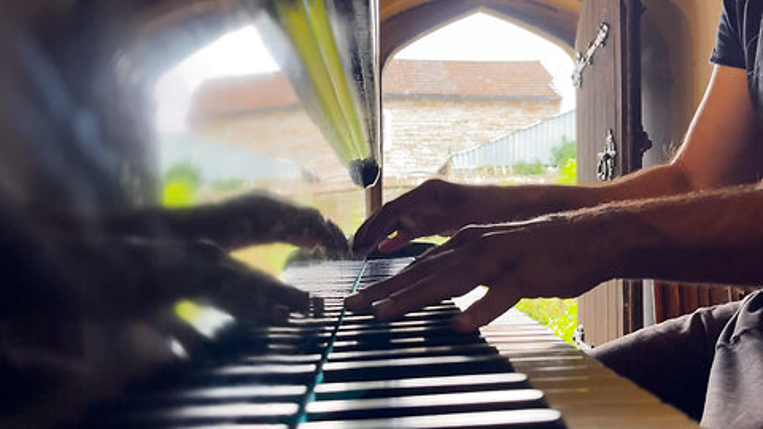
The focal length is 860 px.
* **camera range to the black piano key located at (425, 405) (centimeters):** 33.7
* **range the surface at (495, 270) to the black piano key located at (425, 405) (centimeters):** 6.5
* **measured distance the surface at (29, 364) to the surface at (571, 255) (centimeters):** 22.0
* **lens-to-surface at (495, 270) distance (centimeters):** 36.1
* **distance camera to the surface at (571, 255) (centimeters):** 36.4
